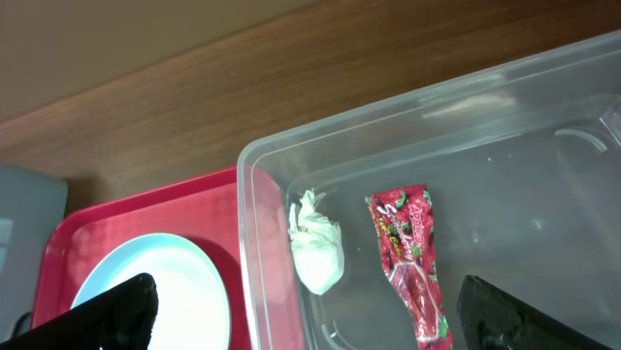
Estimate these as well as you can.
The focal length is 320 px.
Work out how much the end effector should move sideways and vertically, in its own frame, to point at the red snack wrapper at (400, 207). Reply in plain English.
The sideways and vertical offset from the gripper's axis to the red snack wrapper at (400, 207) is 0.082 m right and 0.073 m down.
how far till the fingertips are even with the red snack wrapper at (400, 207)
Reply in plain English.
The remaining forward travel before the fingers are even with the red snack wrapper at (400, 207) is 0.173 m.
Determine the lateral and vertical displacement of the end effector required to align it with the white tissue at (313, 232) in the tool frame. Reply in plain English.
To line the gripper up with the white tissue at (313, 232) in its own frame, it should move 0.004 m right and 0.089 m down.
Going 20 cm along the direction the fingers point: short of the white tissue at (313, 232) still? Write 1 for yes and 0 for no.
0
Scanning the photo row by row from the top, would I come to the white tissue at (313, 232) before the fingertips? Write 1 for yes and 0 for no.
1.
